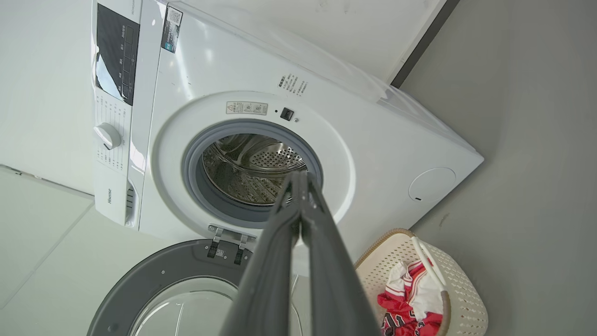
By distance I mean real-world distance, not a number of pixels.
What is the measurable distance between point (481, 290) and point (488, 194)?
207 millimetres

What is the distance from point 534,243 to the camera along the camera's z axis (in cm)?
40.2

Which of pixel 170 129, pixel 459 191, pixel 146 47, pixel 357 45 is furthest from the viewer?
pixel 357 45

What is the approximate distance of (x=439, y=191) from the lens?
0.566m

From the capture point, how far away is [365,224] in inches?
24.72

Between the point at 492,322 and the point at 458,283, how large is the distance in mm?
109

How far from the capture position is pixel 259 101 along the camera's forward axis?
450 mm

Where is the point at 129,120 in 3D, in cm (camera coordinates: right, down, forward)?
(-34.1, -8.9, 46.4)

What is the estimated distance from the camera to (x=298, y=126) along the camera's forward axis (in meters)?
0.482

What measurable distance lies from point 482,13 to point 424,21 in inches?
7.89

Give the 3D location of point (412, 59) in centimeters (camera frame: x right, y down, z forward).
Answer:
(47.3, -42.9, 93.2)

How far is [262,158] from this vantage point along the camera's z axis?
97.0cm

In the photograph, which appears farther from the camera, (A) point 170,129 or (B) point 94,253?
(B) point 94,253

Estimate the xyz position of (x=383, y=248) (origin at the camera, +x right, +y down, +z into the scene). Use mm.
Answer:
(220, 214, 577)

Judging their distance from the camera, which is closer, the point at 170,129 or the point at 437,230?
the point at 170,129

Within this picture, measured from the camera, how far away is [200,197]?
0.601 meters

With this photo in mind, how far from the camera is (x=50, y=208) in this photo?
1.185 metres

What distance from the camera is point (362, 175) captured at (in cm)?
53.0

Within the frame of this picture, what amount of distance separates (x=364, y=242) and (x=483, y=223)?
11.67 inches

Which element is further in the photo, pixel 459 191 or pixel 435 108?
pixel 435 108

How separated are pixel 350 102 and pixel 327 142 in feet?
0.335

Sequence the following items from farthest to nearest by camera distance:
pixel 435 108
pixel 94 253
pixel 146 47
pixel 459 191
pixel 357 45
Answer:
pixel 94 253 → pixel 357 45 → pixel 435 108 → pixel 459 191 → pixel 146 47

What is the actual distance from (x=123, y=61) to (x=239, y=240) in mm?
515
